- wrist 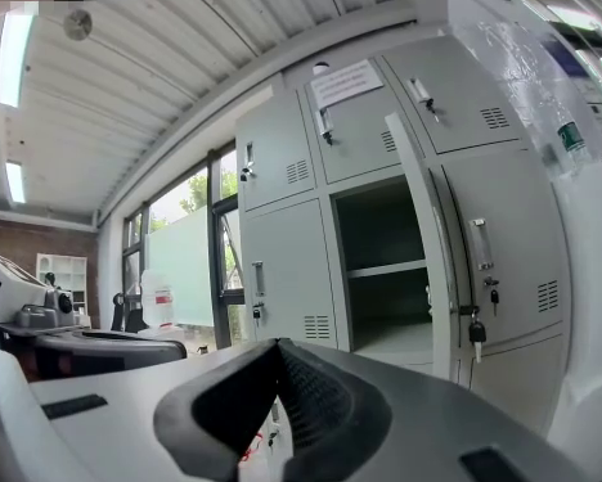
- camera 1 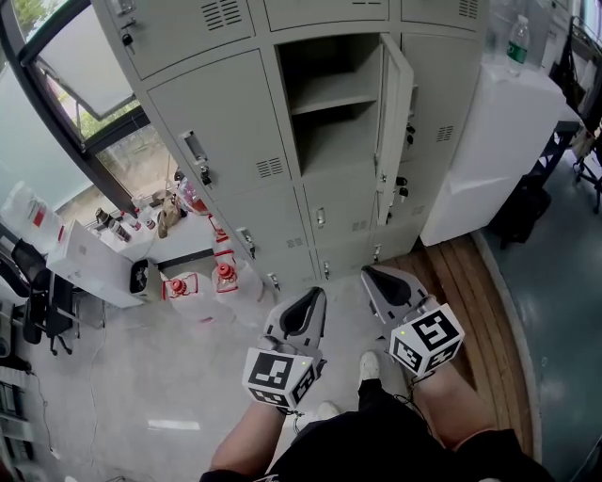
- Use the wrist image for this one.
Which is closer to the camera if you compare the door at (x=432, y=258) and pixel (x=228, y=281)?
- the door at (x=432, y=258)
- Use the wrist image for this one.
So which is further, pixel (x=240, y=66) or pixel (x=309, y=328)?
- pixel (x=240, y=66)
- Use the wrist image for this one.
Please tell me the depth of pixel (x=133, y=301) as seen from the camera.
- 228.1 cm
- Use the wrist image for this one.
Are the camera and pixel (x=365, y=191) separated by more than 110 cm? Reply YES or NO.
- NO
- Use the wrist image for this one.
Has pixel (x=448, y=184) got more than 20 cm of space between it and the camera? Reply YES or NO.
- YES
